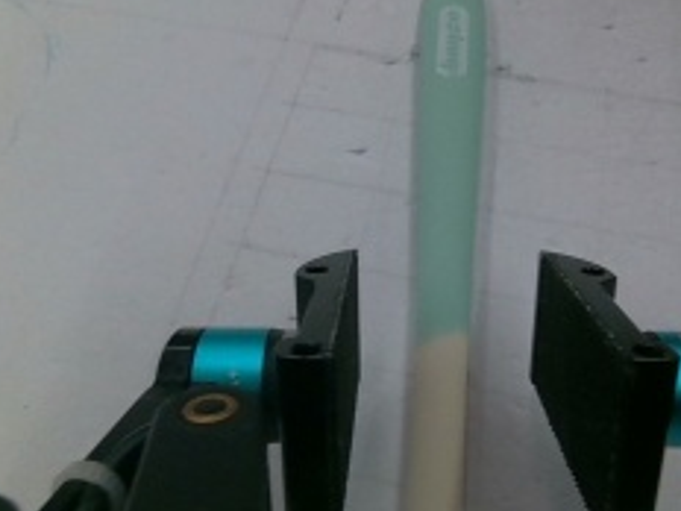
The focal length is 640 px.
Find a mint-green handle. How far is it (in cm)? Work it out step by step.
Location: (444, 121)
Endpoints: (416, 151), (481, 154)
Apparent size = sqrt((481 - 416)^2 + (154 - 151)^2) = 65 px
True size ≈ 1.4 cm
Distance = focal length * true size / apparent size = 640 * 1.4 / 65 = 13.8 cm
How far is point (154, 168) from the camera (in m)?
0.140
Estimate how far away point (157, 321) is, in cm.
12.2
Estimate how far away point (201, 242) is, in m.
0.131
